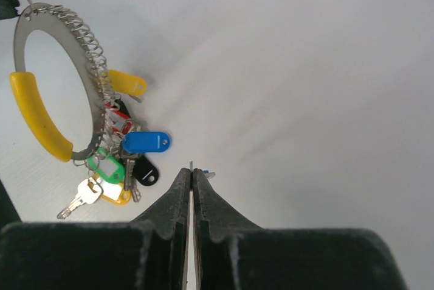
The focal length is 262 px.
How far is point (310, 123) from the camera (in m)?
0.266
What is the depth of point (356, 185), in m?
0.242
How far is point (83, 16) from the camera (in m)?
0.352
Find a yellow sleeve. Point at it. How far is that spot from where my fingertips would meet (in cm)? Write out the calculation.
Where the fingertips would meet: pixel (191, 174), depth ~ 14.9 cm
Yellow sleeve: pixel (37, 116), depth ~ 17.8 cm
Forward = object depth - fingertip depth = 17.8 - 14.9 = 2.9 cm
Right of the fingertips ~ -10.5 cm
Down from the fingertips ~ -3.6 cm
Total distance = sqrt(forward**2 + right**2 + down**2) = sqrt(2.9**2 + (-10.5)**2 + (-3.6)**2) = 11.5 cm
